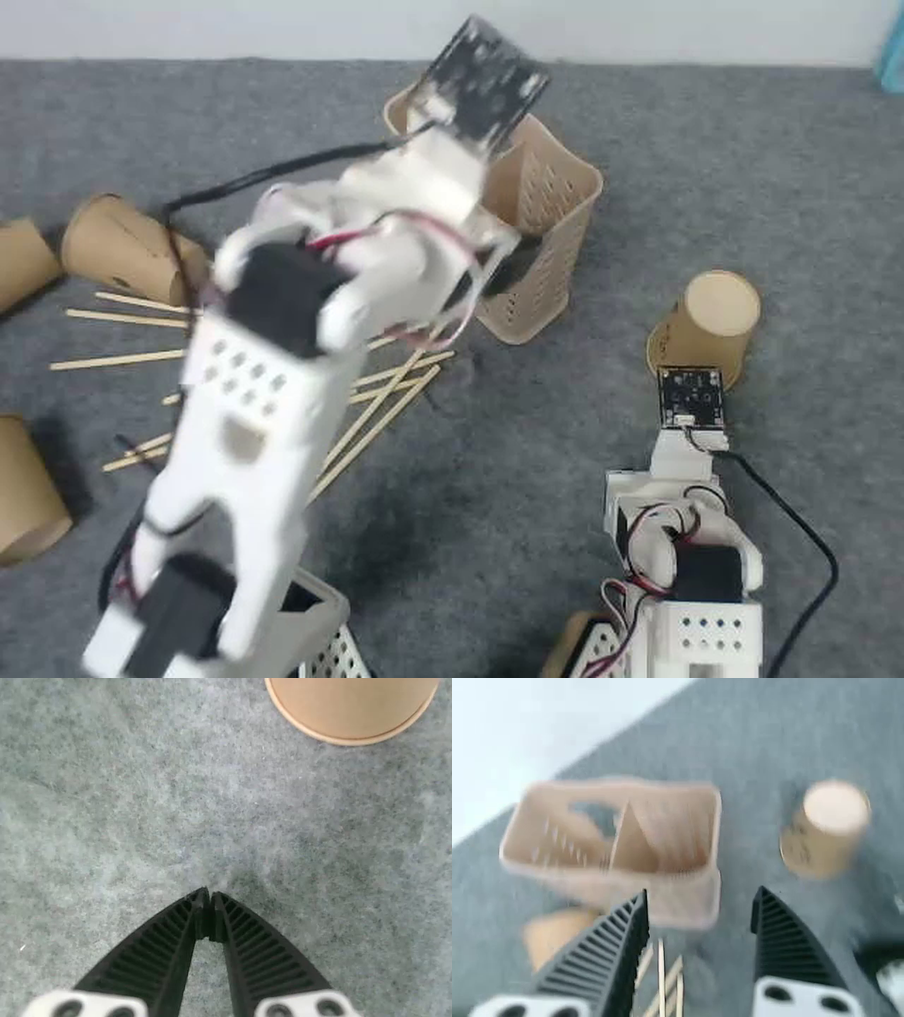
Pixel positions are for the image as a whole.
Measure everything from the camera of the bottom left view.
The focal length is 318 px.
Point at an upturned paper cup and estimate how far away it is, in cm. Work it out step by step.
Pixel: (352, 706)
Edges: (280, 712), (423, 712)
Apparent span = 423 - 280 = 143 px
Physical span: about 6.1 cm
Depth = focal length * physical span / apparent span = 318 * 6.1 / 143 = 13.6 cm
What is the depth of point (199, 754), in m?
0.14
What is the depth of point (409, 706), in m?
0.13
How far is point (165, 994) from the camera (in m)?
0.08
